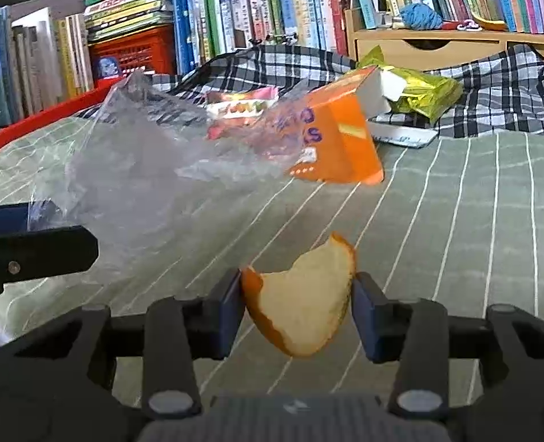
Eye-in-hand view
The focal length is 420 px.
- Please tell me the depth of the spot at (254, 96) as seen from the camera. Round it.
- It's roughly 48 cm from the lens.
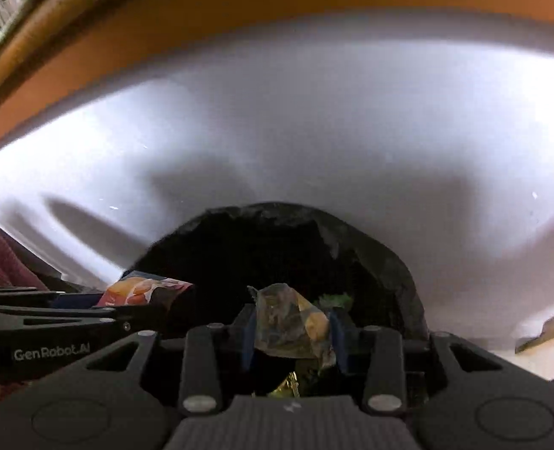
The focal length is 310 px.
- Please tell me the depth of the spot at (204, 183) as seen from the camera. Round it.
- It's roughly 27 cm from the lens.
